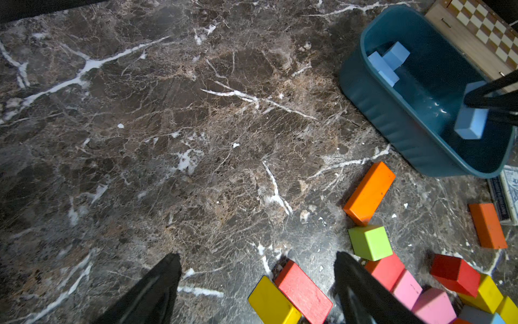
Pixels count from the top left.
**In image coordinates, must the red block at x=452, y=271 move up or down to reach the low blue block at x=396, y=55? Return JSON.**
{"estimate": "up"}

**Going sideways, which direction moves the gripper away from the red block at x=452, y=271: right or left? Return JSON.**
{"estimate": "left"}

**With respect to the camera, is the low blue block at x=396, y=55 moved farther or closer when it's brought to the yellow block at x=276, y=311? Return JSON.**
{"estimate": "closer"}

